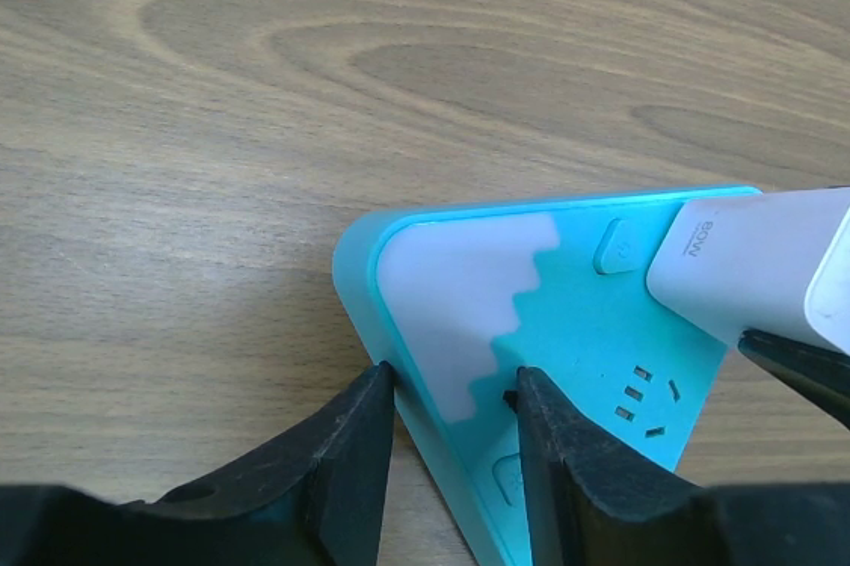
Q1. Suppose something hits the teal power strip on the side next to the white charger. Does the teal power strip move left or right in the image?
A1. left

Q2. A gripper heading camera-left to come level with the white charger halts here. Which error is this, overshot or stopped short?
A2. overshot

